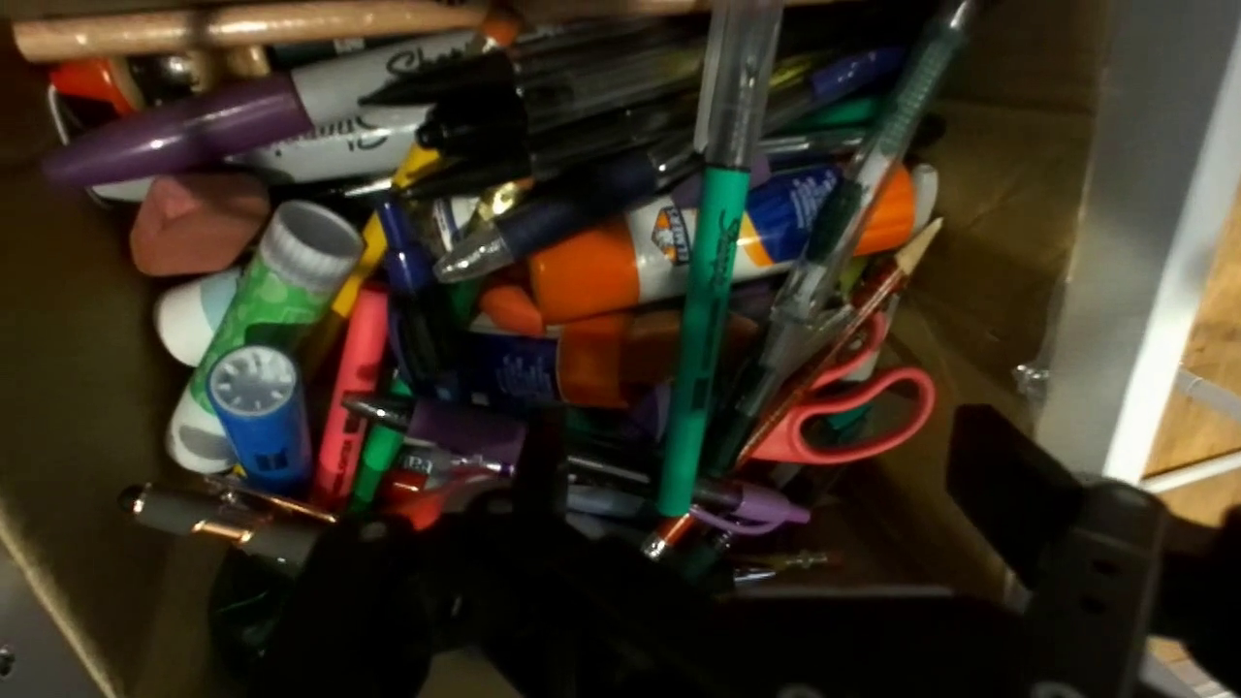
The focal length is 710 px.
Which is nearer to us in this shot, the sharp pencil at (877, 292) or the fat purple marker at (224, 121)? the fat purple marker
check: width of the short blue tube at (268, 435) < 3 cm? Write 1 for yes and 0 for no. 1
